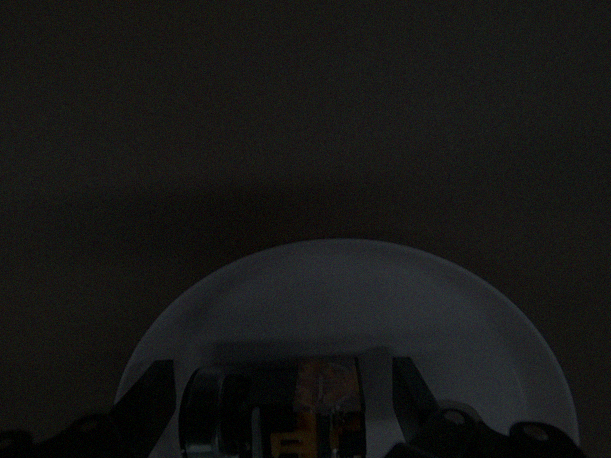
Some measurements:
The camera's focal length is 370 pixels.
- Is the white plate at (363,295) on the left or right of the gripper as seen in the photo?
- Right
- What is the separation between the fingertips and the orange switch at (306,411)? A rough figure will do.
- 4 centimetres
